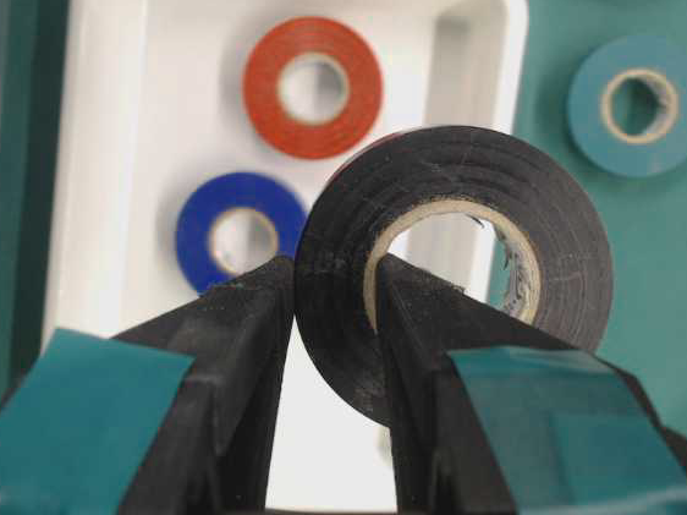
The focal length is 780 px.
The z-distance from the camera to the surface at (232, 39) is 0.418 meters.
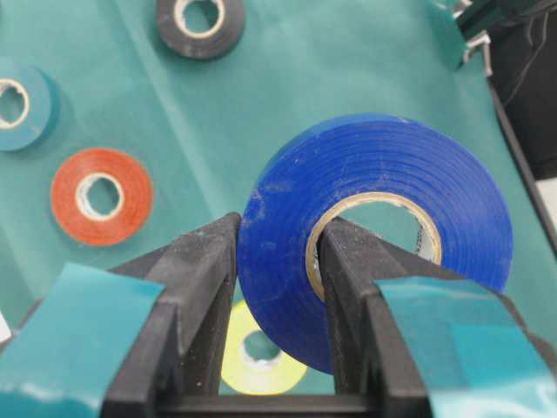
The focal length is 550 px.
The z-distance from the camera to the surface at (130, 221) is 0.431 meters.
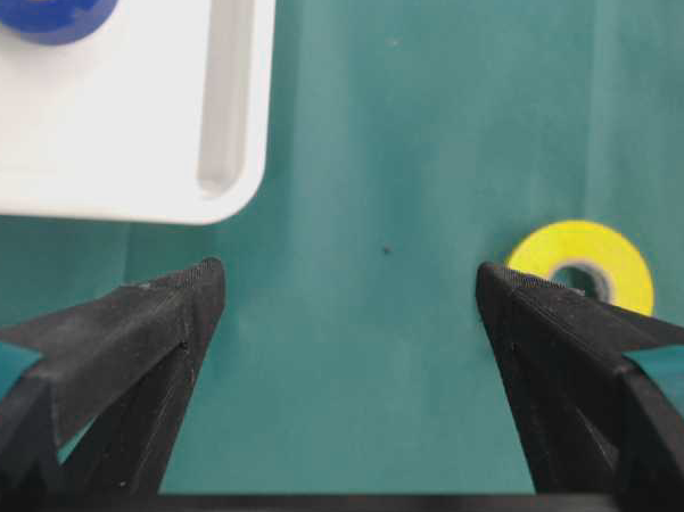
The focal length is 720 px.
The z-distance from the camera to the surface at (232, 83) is 0.390 meters.
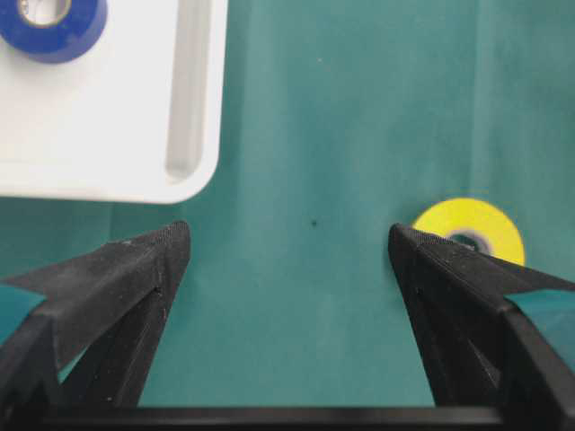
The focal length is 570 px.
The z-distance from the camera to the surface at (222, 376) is 0.379 meters.
